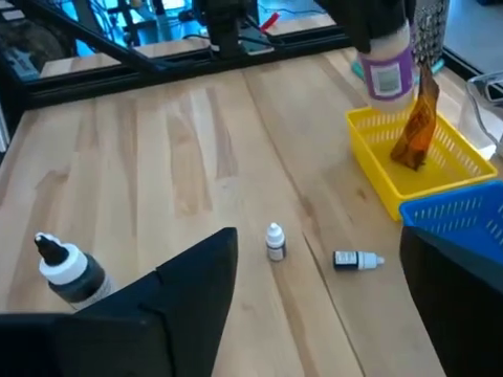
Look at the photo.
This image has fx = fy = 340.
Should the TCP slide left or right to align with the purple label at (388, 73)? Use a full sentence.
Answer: The purple label at (388, 73) lies to the gripper's right.
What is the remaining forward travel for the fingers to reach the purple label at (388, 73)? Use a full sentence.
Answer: The along-axis distance from the fingertips to the purple label at (388, 73) works out to 0.237 metres.
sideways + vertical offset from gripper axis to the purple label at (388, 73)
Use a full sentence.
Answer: The in-plane displacement from the gripper axis to the purple label at (388, 73) amounts to 0.075 metres right and 0.044 metres up.
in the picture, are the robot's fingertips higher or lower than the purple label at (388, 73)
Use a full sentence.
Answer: The robot's fingertips are lower in the picture.
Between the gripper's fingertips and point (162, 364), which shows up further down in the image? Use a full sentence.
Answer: In the image, point (162, 364) appears further down.
